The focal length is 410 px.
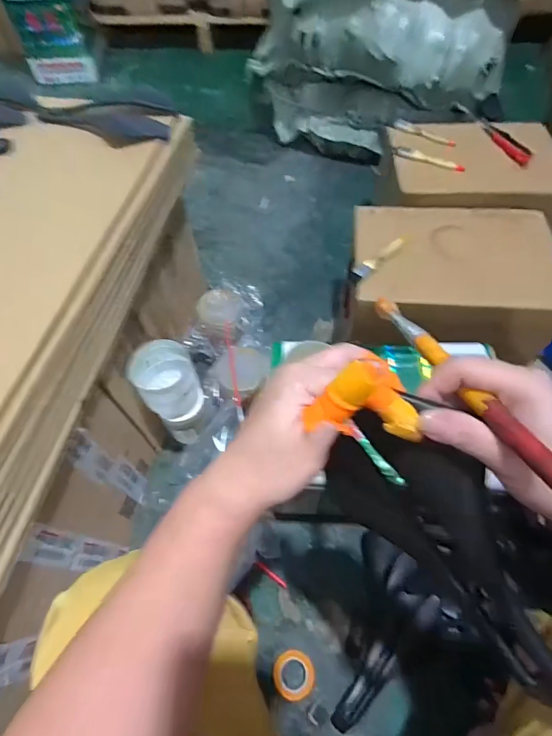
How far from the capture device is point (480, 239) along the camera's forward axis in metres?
0.767

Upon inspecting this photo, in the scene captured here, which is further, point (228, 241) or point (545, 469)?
point (228, 241)

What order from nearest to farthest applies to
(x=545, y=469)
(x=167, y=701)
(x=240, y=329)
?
(x=545, y=469)
(x=167, y=701)
(x=240, y=329)

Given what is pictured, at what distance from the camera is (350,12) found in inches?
36.48

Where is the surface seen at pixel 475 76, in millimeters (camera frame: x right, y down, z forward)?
(481, -700, 978)

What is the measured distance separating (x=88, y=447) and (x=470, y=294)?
725 millimetres

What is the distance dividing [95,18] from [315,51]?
1.004 m

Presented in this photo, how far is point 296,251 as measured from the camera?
3.581ft

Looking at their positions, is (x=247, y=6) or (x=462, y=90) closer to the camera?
(x=462, y=90)

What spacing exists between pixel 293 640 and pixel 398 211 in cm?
77.0

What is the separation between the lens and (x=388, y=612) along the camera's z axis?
664 millimetres

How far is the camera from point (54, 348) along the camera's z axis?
48.1 centimetres

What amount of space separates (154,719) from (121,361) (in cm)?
49.3

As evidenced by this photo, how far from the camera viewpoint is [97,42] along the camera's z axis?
152.9 centimetres

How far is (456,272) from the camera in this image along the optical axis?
80.6cm

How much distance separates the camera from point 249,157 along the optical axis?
1333 millimetres

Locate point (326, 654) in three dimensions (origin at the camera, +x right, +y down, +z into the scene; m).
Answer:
(0.080, 0.455, 0.647)

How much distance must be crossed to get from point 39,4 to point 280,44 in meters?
0.872

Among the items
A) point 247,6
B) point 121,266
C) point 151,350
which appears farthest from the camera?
point 247,6

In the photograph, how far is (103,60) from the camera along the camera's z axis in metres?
1.574

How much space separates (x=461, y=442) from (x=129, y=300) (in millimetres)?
493

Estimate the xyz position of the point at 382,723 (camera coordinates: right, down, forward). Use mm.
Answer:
(157, 521, 597)
